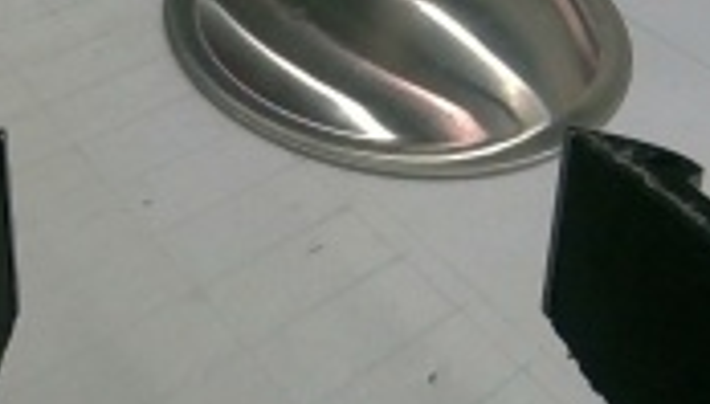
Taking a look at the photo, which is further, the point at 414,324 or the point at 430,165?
the point at 430,165

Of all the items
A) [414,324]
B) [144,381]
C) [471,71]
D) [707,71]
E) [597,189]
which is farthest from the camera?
[707,71]

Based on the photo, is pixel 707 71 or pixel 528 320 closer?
pixel 528 320

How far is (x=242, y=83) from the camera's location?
0.253 metres

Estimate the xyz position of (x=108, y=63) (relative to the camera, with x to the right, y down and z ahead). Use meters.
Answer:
(-0.074, -0.042, 0.258)

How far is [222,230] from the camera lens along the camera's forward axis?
22.0cm

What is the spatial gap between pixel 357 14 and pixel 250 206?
0.263 ft

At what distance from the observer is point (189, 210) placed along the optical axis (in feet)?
0.734

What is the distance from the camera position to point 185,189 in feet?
0.747

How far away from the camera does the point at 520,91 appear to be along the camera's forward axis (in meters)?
0.261

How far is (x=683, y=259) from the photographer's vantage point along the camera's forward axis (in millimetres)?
88

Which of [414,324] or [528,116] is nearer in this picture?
[414,324]

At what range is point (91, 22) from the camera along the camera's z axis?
270mm

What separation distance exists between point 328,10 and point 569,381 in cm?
13.2

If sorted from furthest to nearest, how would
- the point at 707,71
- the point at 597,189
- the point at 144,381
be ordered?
the point at 707,71
the point at 144,381
the point at 597,189

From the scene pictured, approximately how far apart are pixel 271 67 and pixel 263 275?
73 millimetres

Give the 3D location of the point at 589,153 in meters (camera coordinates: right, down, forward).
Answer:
(0.025, -0.006, 0.104)

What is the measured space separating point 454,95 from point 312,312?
0.271 feet

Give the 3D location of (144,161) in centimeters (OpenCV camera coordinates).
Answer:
(-5.6, -1.1, 23.2)

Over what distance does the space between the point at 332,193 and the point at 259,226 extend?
2.3 cm

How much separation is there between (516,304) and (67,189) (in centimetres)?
11.4

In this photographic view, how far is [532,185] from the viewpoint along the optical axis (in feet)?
0.808

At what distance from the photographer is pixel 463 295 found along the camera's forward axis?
0.715 feet
